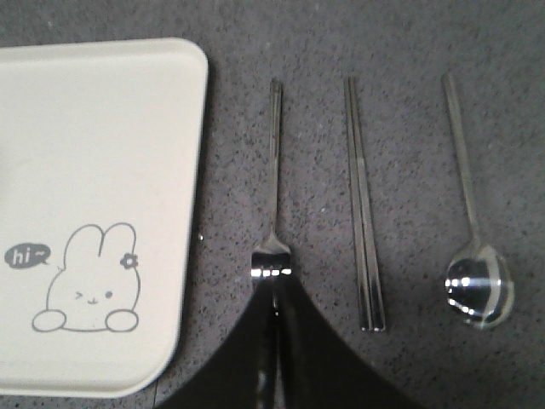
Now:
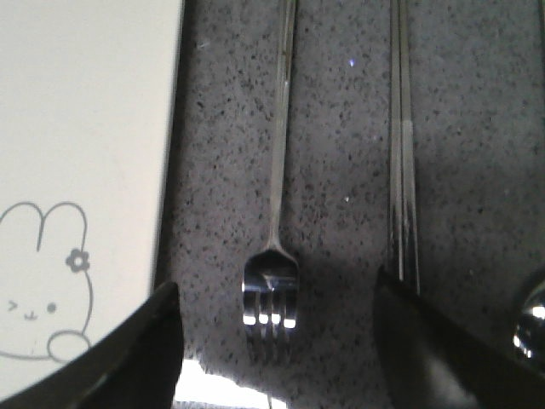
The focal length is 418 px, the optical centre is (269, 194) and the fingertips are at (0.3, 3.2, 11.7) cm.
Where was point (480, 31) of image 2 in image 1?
[405, 104]
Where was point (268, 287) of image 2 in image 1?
[269, 268]
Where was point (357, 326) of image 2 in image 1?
[335, 293]
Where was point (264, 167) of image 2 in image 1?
[263, 193]
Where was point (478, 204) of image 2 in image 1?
[414, 208]
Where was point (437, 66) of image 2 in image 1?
[378, 126]
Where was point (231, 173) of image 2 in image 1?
[240, 198]
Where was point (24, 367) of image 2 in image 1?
[87, 337]
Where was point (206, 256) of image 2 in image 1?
[223, 254]
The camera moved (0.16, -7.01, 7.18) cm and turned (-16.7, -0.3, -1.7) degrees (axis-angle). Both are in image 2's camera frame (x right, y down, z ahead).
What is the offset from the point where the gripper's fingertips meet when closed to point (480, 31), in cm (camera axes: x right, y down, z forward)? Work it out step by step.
In image 1: (405, 104)
Lens distortion: small
Without the rotation = (405, 104) rotated by (16.7, 0.3, 1.7) degrees = (428, -32)
Shift in y = -32 - 31 = -63 px
Pixels from centre = -32 - 194 = -226 px
Depth = (focal length · move down - pixels from centre · move ahead) / shift = (418 · (-7.01) - (-226) · 7.18) / (-63) = (-2930.18 - (-1622.68)) / (-63) = -1307.5 / (-63) = 20.8 cm
Right of the camera = (x - centre x) · depth / focal length = (480 - 269) · 20.8 / 418 = 10.5 cm
Down from the camera = (y - centre y) · depth / focal length = (31 - 194) · 20.8 / 418 = -8.1 cm
Offset = (right, down, depth) - fingertips = (10.5, -8.1, 20.8) - (0.3, 3.2, 11.7) = (10.2, -11.3, 9.1) cm
Would the fingertips close on that exact spot? no
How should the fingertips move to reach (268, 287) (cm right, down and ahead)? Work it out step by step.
In image 1: (269, 268)
Lens distortion: small
Without the rotation = (269, 268) rotated by (16.7, 0.3, 1.7) degrees = (271, 145)
Shift in y = 145 - 287 = -142 px
Pixels from centre = 145 - 194 = -49 px
Depth = (focal length · move down - pixels from centre · move ahead) / shift = (418 · (-7.01) - (-49) · 7.18) / (-142) = (-2930.18 - (-351.82)) / (-142) = -2578.36 / (-142) = 18.2 cm
Right of the camera = (x - centre x) · depth / focal length = (268 - 269) · 18.2 / 418 = 0.0 cm
Down from the camera = (y - centre y) · depth / focal length = (287 - 194) · 18.2 / 418 = 4.0 cm
Offset = (right, down, depth) - fingertips = (0.0, 4.0, 18.2) - (0.3, 3.2, 11.7) = (-0.3, 0.8, 6.5) cm
Would the fingertips close on that exact spot? no
